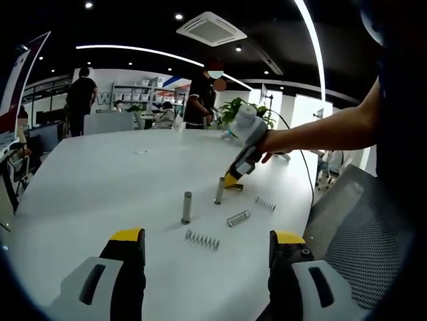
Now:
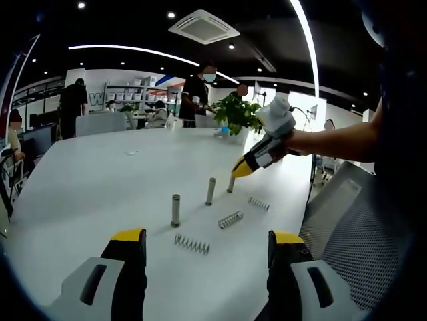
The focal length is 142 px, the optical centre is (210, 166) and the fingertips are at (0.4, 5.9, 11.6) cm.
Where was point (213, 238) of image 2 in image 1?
[221, 235]
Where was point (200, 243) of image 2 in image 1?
[210, 239]
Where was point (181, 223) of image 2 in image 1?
[191, 220]
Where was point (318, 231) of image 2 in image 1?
[322, 232]
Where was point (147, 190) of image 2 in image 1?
[157, 188]
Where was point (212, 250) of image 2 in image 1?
[221, 247]
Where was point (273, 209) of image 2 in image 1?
[279, 210]
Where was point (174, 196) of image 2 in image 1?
[186, 193]
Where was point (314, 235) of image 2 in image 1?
[318, 235]
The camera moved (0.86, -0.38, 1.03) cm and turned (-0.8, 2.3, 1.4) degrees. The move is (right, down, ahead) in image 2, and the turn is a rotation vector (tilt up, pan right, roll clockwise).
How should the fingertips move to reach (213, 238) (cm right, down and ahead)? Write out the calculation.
Same point in image 1: (221, 235)
Lens distortion: small
Corrected for the turn = (221, 235) rotated by (0.8, -2.3, -1.4) degrees = (217, 232)
Parallax in y = 232 - 238 = -6 px, too small to triangulate
Depth by eye ~ 20.3 cm
Right of the camera ~ 0.4 cm
Down from the camera ~ 11.4 cm
From the fingertips = (right, down, depth) - fingertips = (0.4, 11.4, 20.3) - (0.4, 5.9, 11.6) = (0.0, 5.5, 8.7) cm
Would closing now pinch that exact spot? no
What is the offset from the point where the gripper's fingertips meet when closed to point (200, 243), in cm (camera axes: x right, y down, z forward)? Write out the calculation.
Same point in image 1: (210, 239)
Lens distortion: too large to triangulate
Depth by eye ~ 19.0 cm
Right of the camera ~ -1.5 cm
Down from the camera ~ 11.6 cm
From the fingertips = (right, down, depth) - fingertips = (-1.5, 11.6, 19.0) - (0.4, 5.9, 11.6) = (-1.9, 5.7, 7.4) cm
Would closing now pinch that exact spot? no
